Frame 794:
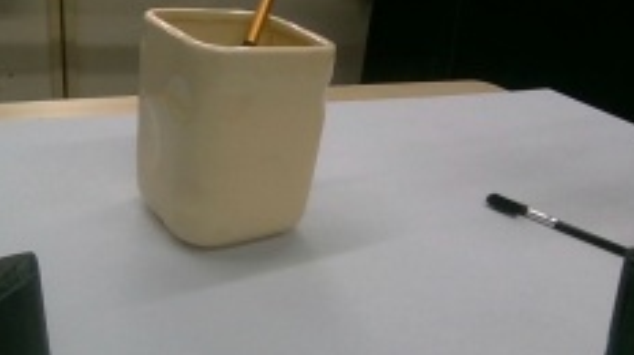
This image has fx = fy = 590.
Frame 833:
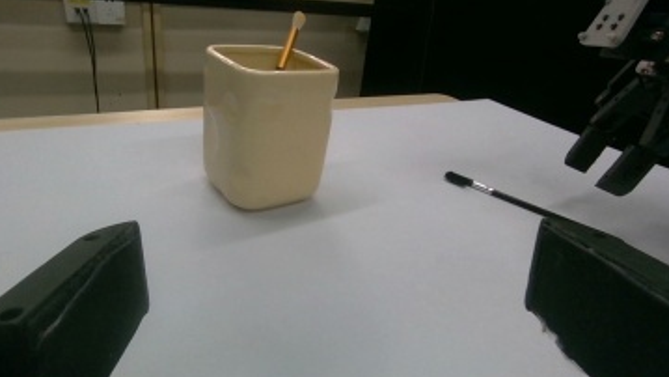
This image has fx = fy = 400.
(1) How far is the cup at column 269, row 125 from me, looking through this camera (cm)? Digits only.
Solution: 27.7
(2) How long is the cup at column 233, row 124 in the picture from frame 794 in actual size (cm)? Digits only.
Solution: 13.5
